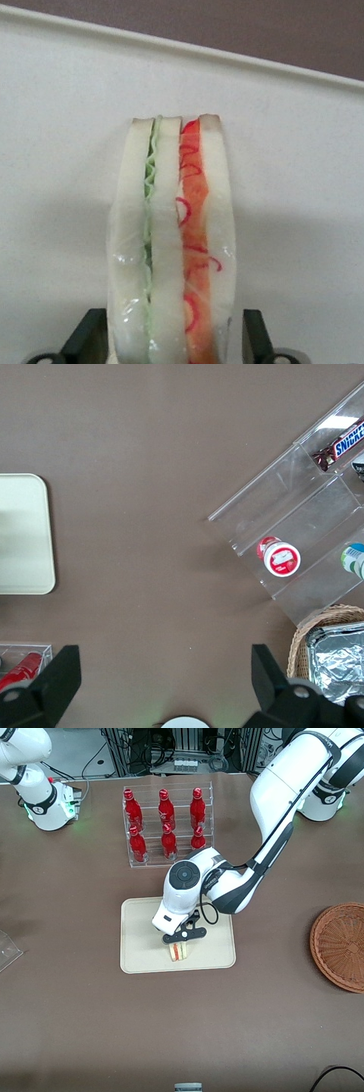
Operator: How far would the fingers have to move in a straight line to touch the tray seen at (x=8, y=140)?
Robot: 12.6 centimetres
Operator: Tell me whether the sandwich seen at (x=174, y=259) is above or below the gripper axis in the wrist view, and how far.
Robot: up: 3.5 centimetres
